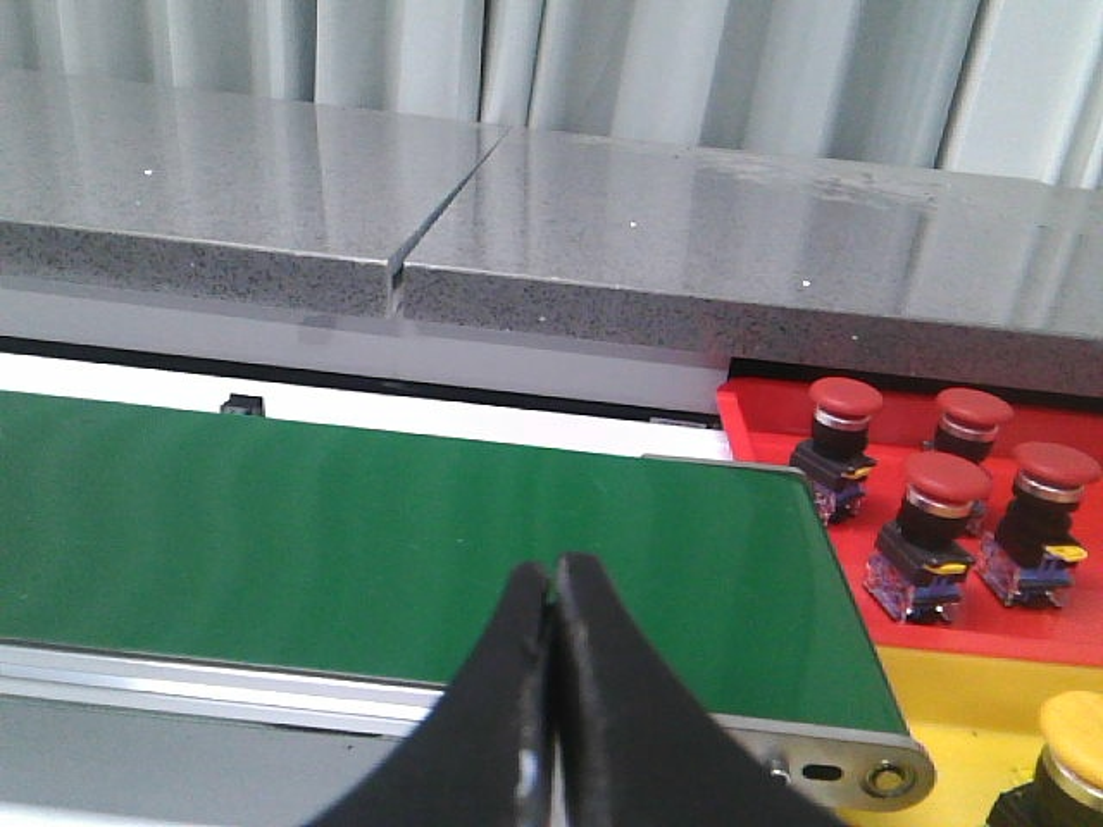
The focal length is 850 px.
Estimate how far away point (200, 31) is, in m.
1.056
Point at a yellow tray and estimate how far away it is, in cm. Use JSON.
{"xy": [971, 707], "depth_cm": 34.5}
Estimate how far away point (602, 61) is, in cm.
106.8
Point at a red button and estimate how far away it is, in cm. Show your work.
Position in the image: (948, 478)
Opposite edges: (907, 478), (990, 478)
Size in the image = 990 - 907 = 83 px
Real size ≈ 3.5 cm
Distance = focal length · real size / size in the image = 850 · 3.5 / 83 = 35.8 cm
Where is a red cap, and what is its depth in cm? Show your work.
Position in the image: (845, 397)
Opposite edges: (810, 397), (881, 397)
Size in the image = 881 - 810 = 71 px
Real size ≈ 3.6 cm
Distance = focal length · real size / size in the image = 850 · 3.6 / 71 = 43.1 cm
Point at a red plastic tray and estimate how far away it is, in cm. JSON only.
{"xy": [764, 412], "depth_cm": 56.1}
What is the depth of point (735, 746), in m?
0.072
